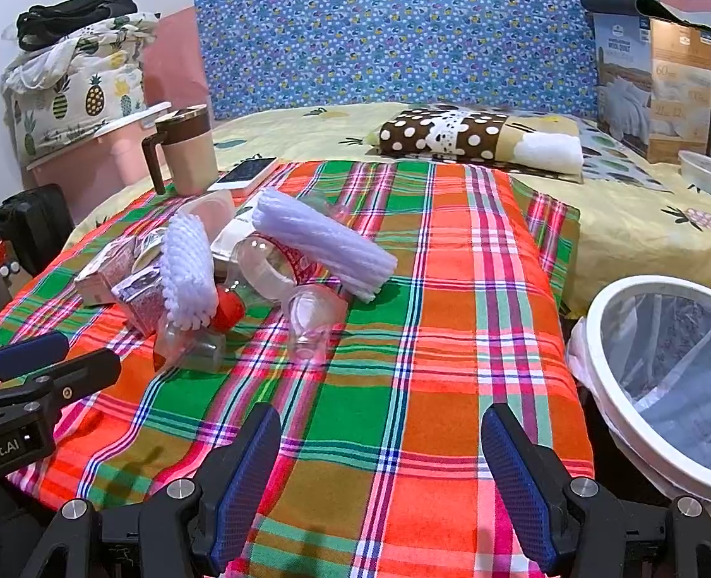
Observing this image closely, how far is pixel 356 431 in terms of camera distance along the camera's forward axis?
0.663ft

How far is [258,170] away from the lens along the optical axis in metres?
0.587

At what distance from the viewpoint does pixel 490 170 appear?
1.802 feet

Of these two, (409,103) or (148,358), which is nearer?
(148,358)

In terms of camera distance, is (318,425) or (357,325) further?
(357,325)

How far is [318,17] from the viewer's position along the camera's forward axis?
1274 mm

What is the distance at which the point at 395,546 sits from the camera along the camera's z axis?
140 mm

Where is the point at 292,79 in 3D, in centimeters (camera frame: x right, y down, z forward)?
(-26.8, -87.0, 144.0)

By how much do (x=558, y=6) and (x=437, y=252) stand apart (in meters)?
1.456

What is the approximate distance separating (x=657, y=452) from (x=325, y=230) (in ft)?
0.867

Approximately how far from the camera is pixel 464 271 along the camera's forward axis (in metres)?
0.323

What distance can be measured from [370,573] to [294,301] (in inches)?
6.85

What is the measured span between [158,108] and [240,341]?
1.309 meters

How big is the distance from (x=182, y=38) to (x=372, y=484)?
1873mm

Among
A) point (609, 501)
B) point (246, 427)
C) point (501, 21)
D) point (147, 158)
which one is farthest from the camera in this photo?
point (501, 21)

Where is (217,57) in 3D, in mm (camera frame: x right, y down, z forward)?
(-610, -1019, 1411)

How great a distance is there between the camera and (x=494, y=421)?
4.03 inches

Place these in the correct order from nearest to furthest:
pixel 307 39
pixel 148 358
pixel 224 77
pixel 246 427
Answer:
1. pixel 246 427
2. pixel 148 358
3. pixel 307 39
4. pixel 224 77

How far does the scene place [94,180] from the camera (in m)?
1.058

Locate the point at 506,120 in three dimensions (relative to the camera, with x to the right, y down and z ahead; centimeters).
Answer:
(35.3, -40.6, 81.8)

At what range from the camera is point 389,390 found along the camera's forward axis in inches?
8.86

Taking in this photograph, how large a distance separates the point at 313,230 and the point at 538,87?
4.804 feet

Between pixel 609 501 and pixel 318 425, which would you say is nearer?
pixel 609 501
